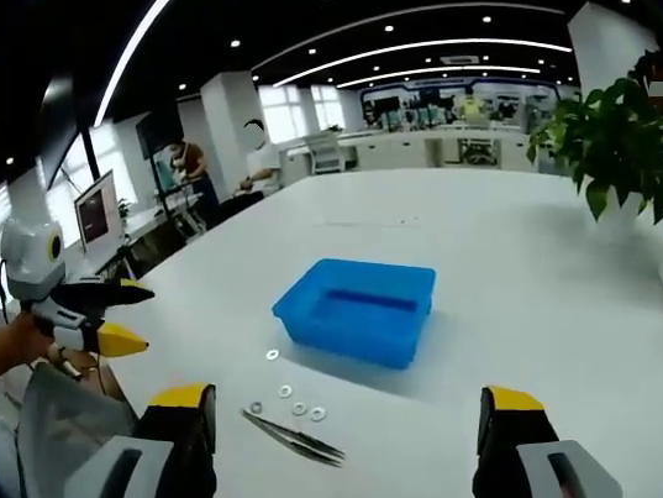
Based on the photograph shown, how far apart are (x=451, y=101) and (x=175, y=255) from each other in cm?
527.4

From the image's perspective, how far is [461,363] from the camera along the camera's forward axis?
0.23 meters

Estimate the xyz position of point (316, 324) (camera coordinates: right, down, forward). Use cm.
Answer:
(-1.6, 8.1, 27.2)

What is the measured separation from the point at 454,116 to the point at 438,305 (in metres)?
5.22

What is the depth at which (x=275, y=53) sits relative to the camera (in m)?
3.23

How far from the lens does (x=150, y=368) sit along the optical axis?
1.012 feet

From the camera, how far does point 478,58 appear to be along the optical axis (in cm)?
354.7

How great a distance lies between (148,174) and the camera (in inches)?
125.08

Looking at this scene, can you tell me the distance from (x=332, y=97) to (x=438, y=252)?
6.04 meters

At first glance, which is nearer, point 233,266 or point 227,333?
point 227,333

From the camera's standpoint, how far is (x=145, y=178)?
313.8 centimetres

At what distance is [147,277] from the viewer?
658 mm

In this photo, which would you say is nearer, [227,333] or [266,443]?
[266,443]

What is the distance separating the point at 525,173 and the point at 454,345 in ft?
2.80

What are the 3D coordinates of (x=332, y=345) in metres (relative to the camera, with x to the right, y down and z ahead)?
(0.001, 0.108, 0.279)

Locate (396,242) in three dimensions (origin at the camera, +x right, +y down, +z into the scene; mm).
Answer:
(125, -12, 487)

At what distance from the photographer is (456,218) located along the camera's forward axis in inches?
20.88

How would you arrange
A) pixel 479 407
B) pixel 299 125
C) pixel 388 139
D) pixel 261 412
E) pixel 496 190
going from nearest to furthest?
pixel 479 407 < pixel 261 412 < pixel 496 190 < pixel 388 139 < pixel 299 125

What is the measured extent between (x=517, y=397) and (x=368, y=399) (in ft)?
0.58

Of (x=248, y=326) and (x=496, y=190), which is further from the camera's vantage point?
(x=496, y=190)

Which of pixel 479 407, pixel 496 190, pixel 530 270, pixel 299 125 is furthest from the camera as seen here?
pixel 299 125

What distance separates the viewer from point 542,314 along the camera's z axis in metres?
0.24

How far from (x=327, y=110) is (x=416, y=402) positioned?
6.08m
